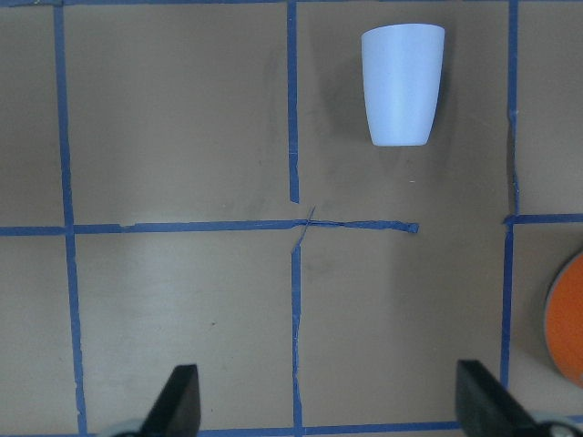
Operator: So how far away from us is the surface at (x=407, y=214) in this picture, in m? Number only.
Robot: 0.47
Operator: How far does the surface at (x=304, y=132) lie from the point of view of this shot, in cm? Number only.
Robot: 46
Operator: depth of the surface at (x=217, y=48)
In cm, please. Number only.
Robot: 45
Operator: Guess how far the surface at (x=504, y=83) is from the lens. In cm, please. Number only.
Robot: 46
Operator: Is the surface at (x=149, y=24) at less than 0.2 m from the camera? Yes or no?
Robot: no
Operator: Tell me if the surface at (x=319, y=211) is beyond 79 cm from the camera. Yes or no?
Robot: no
